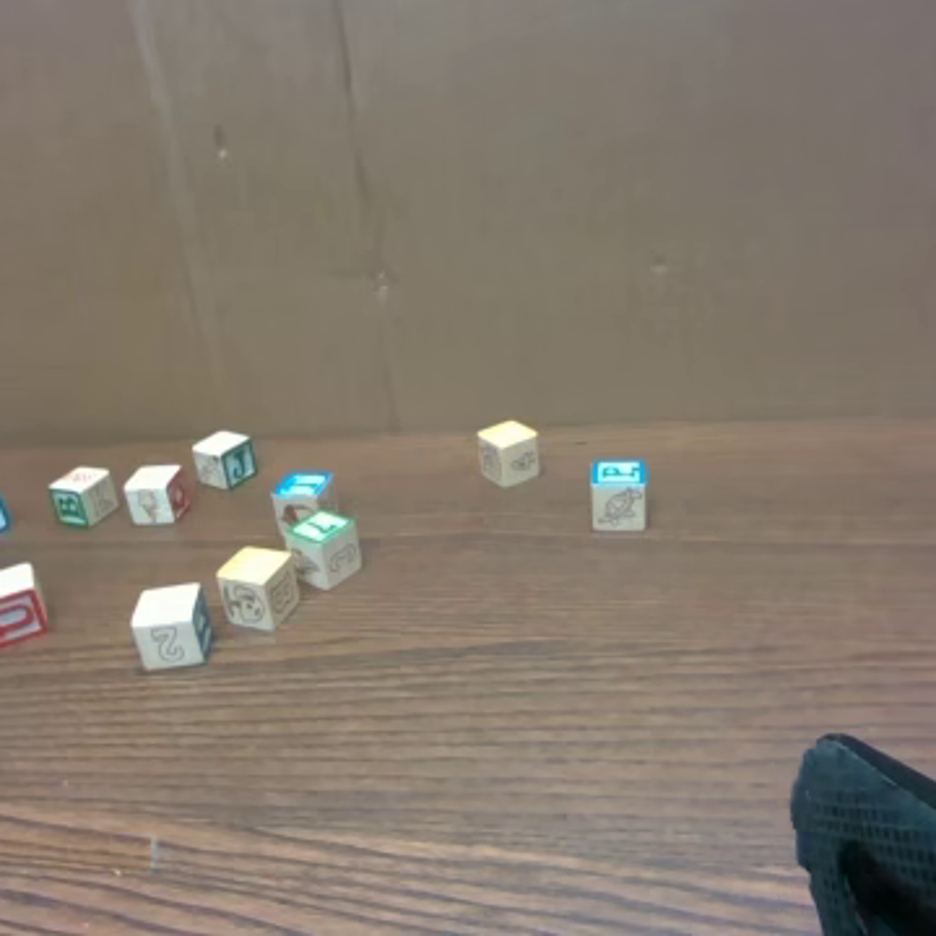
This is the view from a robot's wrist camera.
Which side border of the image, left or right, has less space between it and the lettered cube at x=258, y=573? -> left
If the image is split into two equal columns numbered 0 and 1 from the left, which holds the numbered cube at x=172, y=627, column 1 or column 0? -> column 0
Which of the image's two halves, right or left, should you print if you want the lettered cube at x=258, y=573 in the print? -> left
